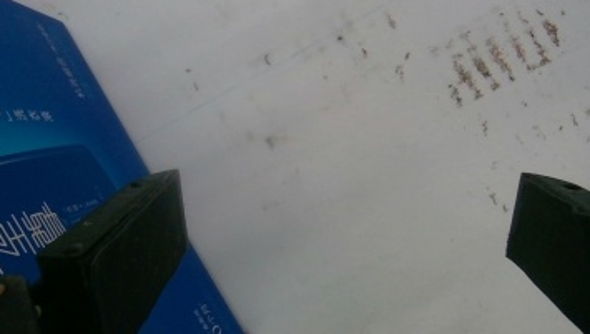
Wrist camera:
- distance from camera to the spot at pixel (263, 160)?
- 9.1 inches
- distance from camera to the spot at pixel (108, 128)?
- 8.7 inches
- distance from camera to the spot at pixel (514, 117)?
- 8.4 inches
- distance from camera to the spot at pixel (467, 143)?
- 8.6 inches
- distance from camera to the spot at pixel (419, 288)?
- 9.2 inches
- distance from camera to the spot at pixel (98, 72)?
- 9.3 inches
